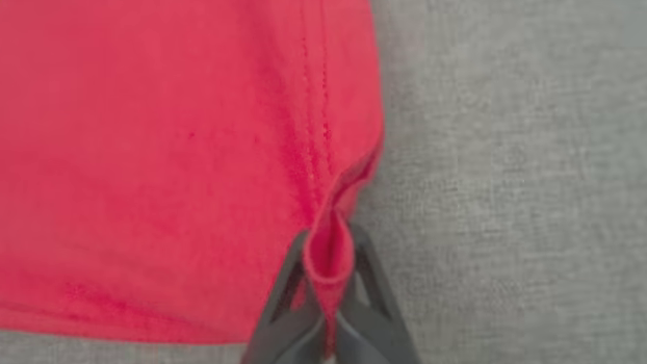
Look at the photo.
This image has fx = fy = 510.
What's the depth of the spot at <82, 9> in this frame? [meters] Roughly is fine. ~0.16 meters.
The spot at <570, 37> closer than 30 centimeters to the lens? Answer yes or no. Yes.
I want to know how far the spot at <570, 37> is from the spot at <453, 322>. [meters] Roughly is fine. ~0.08 meters.
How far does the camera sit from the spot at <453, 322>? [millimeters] ~121 millimeters.
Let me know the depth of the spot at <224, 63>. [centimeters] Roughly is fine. ~15 centimeters.
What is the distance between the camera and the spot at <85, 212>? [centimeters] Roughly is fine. ~14 centimeters.
